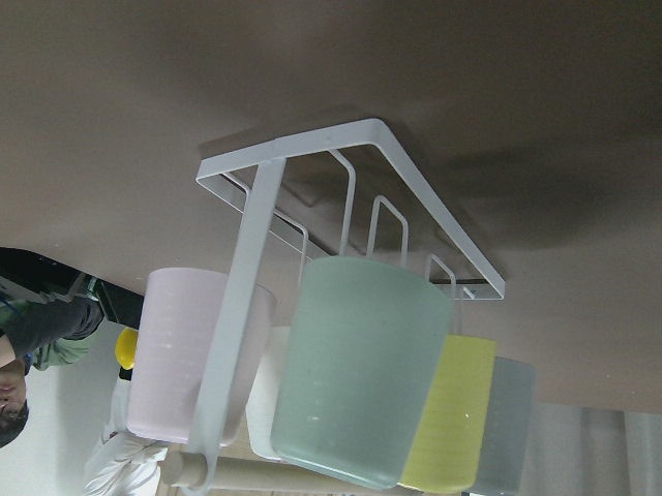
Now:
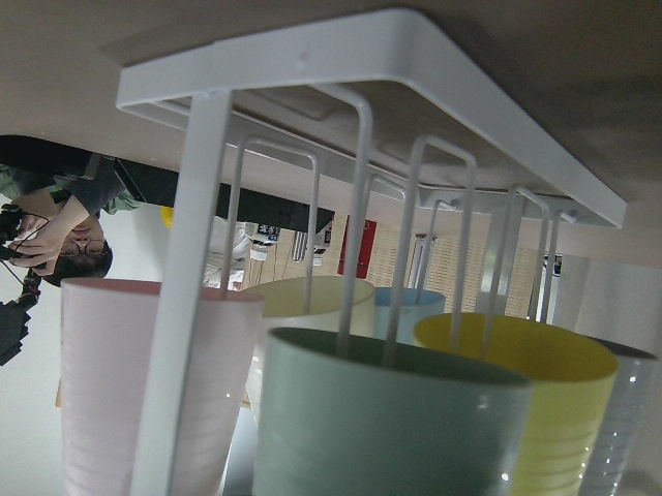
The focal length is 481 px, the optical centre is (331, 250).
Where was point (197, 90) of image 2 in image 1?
[262, 160]
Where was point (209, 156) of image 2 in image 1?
[270, 189]
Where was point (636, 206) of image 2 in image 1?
[510, 282]
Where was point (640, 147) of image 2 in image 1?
[492, 212]
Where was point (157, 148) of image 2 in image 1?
[158, 257]
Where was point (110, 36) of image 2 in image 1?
[213, 135]
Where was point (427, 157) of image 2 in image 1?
[374, 242]
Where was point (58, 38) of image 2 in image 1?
[176, 137]
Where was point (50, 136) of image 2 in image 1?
[57, 250]
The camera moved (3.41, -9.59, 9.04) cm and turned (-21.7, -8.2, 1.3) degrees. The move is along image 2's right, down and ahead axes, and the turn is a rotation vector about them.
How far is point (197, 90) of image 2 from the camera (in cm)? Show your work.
Match in image 1: (262, 160)
Lens distortion: small
With the camera's turn undone = (262, 160) rotated by (21.7, 8.2, -1.3) degrees = (322, -51)
Disparity in y = -51 - 90 = -141 px
Pixels from centre = -51 - 250 = -301 px
Depth = (focal length × move down - pixels from centre × move ahead) / disparity = (481 × (-9.59) - (-301) × 9.04) / (-141) = (-4612.79 - (-2721.04)) / (-141) = -1891.75 / (-141) = 13.4 cm
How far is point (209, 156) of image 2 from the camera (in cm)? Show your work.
Match in image 1: (270, 189)
Lens distortion: small
With the camera's turn undone = (270, 189) rotated by (21.7, 8.2, -1.3) degrees = (333, -14)
Disparity in y = -14 - 156 = -170 px
Pixels from centre = -14 - 250 = -264 px
Depth = (focal length × move down - pixels from centre × move ahead) / disparity = (481 × (-9.59) - (-264) × 9.04) / (-170) = (-4612.79 - (-2386.56)) / (-170) = -2226.23 / (-170) = 13.1 cm
